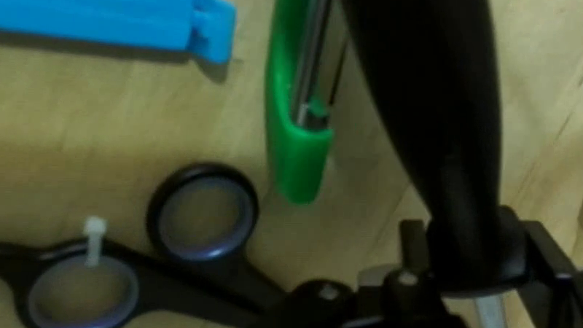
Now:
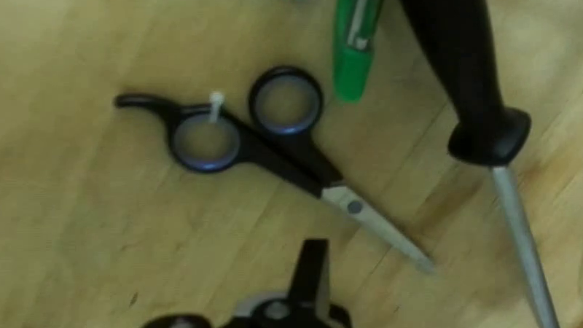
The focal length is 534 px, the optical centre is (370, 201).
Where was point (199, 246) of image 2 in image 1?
out of view
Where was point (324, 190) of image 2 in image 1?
hidden
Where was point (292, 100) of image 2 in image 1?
[212, 210]
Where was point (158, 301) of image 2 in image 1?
out of view
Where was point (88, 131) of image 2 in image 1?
out of view
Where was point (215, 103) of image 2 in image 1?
[93, 235]
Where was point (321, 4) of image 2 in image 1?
[242, 70]
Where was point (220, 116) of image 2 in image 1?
[103, 254]
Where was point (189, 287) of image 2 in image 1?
out of view
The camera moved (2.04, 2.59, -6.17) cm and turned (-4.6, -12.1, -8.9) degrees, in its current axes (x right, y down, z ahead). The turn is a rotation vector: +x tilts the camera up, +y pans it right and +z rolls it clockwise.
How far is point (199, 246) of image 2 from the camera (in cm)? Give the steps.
In image 1: out of view, so can't triangulate
Depth by eye ≈ 23.9 cm
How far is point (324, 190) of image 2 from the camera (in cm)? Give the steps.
In image 1: hidden, so can't triangulate
Depth by eye ≈ 23.2 cm
